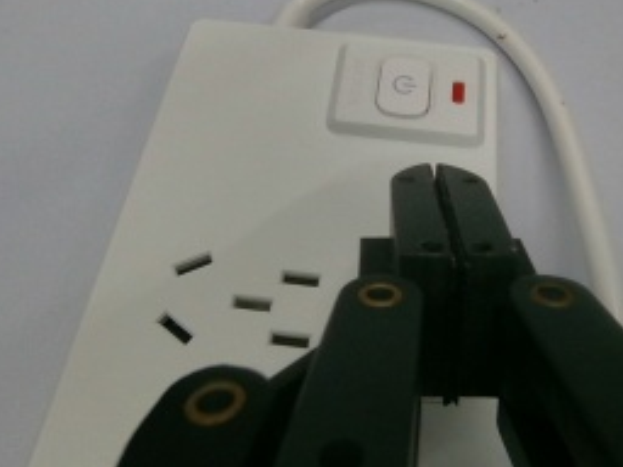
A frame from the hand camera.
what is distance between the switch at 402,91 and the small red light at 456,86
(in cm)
1.4 cm
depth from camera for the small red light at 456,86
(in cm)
13.6 cm
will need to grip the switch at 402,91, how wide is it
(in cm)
1.3 cm
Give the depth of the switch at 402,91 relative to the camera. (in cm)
13.3 cm
